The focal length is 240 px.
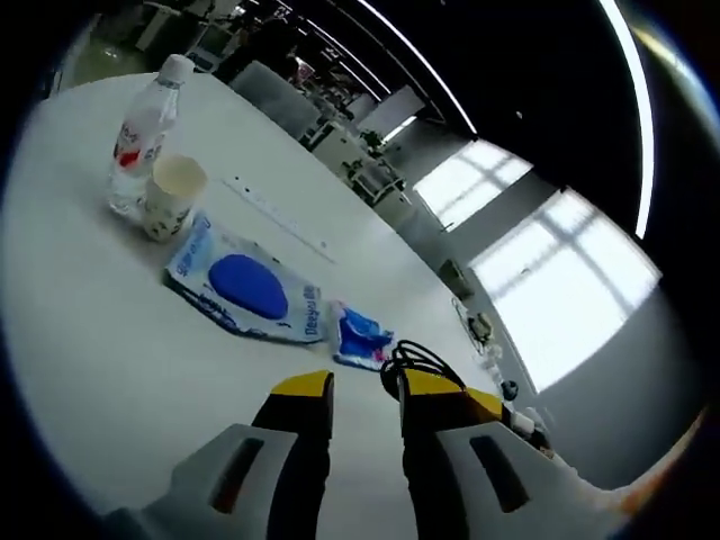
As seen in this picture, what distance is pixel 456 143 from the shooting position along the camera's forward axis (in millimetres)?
4297

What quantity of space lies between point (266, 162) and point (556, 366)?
2464 millimetres

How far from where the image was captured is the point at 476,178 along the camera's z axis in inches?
134.96

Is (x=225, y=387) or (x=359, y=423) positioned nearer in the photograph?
(x=225, y=387)

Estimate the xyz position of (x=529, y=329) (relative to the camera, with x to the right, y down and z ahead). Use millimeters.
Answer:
(1588, 603, 1876)

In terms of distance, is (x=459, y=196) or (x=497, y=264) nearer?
(x=497, y=264)

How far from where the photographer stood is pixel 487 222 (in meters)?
2.85

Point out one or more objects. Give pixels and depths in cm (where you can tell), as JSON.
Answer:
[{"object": "white table", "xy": [101, 372]}, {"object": "coiled black cable", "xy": [420, 359]}, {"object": "clear water bottle", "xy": [146, 124]}, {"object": "small blue tissue pack", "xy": [362, 336], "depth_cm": 36.7}, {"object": "paper cup", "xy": [176, 197], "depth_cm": 15.4}, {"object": "flat wipes pack", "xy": [246, 290], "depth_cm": 25.2}]

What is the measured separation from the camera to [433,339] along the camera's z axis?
696 mm

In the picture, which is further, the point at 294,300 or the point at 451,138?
the point at 451,138

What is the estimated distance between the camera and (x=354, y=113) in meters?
4.88

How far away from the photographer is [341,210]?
73.4 centimetres

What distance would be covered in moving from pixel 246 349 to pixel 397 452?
26.7 cm

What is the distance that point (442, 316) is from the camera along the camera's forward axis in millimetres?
951

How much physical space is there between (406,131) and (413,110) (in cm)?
76.4

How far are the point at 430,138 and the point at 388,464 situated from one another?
19.989 ft

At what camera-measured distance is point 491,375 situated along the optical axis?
1.11 m

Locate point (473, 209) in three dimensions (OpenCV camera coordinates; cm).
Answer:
(155.2, -84.2, 316.8)
